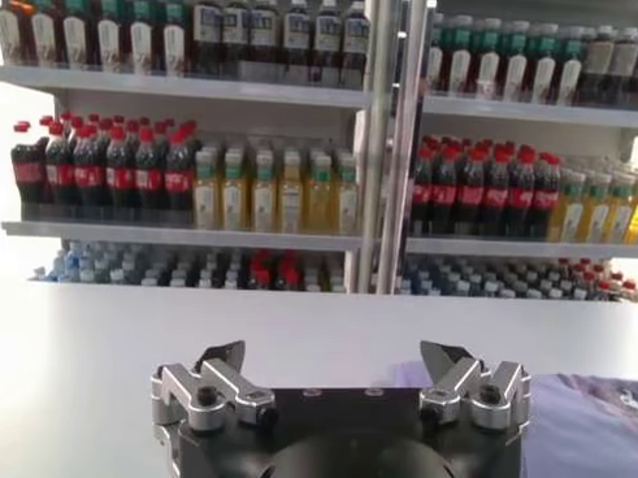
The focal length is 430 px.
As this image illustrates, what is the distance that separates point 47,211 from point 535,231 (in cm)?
128.7

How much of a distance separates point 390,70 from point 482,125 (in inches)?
21.90

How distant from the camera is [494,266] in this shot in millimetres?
1419

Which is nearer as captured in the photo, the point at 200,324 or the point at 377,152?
the point at 200,324

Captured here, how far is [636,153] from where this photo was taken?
150.0cm

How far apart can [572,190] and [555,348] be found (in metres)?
0.830

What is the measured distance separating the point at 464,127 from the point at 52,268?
1.339 m

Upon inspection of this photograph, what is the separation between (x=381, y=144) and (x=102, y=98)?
882 millimetres

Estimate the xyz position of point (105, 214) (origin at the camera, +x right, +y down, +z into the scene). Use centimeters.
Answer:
(-53.6, -6.0, 106.1)

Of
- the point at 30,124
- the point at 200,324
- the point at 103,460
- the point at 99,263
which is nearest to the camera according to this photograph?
the point at 103,460

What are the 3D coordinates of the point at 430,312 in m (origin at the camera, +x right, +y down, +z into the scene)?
(0.143, 0.094, 0.552)

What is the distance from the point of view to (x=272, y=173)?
42.84 inches

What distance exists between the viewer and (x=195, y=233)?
41.85 inches

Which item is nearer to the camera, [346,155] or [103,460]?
[103,460]

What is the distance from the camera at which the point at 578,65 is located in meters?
1.100

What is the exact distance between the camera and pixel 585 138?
1.502 m

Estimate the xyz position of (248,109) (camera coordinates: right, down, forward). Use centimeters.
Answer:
(-22.1, -40.4, 134.3)

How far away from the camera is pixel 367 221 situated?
109.3 centimetres

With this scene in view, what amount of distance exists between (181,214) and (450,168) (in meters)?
0.703

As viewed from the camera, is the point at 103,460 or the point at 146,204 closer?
the point at 103,460

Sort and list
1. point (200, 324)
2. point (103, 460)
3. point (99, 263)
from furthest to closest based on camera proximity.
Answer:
point (99, 263) > point (200, 324) > point (103, 460)

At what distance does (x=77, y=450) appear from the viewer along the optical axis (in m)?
0.298

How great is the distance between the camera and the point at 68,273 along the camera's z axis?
1.118m
